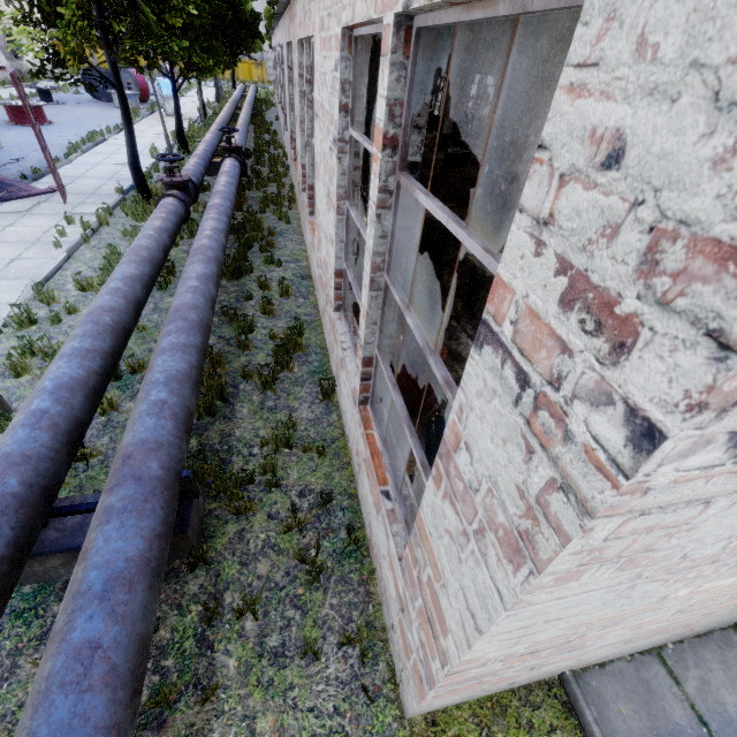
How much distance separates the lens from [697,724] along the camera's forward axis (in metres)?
3.12

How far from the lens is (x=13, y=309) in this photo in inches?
260

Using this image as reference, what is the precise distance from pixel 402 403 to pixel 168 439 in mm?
2202

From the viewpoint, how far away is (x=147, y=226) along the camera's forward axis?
704cm

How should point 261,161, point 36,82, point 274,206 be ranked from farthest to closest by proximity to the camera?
point 36,82
point 261,161
point 274,206

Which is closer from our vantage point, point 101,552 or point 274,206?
point 101,552

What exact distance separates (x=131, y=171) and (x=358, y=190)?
1013 centimetres

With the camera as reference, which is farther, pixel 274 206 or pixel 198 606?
pixel 274 206

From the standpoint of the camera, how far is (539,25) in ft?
16.2

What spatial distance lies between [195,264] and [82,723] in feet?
18.2

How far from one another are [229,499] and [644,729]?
4311 millimetres

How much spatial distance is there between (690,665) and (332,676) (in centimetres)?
333

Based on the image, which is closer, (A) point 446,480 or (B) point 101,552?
(A) point 446,480

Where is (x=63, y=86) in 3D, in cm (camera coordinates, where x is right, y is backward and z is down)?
(-2549, -3084, -2357)

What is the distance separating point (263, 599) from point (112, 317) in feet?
12.8

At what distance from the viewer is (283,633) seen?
3.37 m

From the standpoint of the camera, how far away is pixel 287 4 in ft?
31.8

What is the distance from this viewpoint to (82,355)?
13.5ft

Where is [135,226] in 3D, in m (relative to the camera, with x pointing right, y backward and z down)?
(-5.88, -9.29, -3.58)

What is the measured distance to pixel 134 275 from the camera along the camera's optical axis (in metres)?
5.64

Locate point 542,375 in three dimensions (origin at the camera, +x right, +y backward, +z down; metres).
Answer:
(0.51, -1.08, 0.02)

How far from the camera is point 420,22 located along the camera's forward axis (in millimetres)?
2029

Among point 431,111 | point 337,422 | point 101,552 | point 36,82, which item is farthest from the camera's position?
point 36,82
